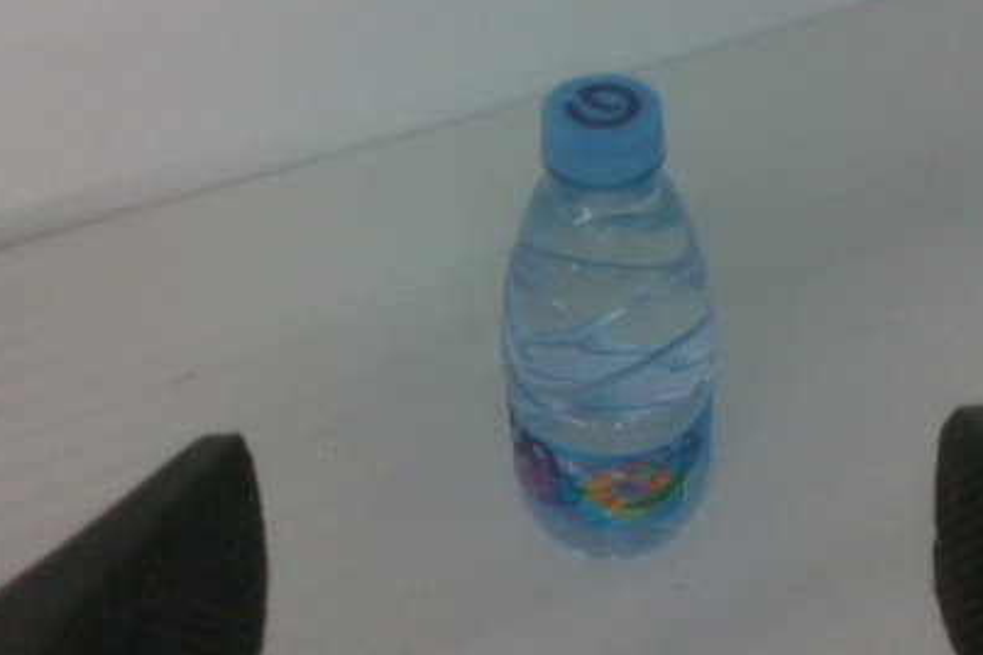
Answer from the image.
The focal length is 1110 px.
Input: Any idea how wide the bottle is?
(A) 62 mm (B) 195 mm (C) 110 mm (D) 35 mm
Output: (A)
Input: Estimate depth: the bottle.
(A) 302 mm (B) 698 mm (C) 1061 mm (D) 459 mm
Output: (A)
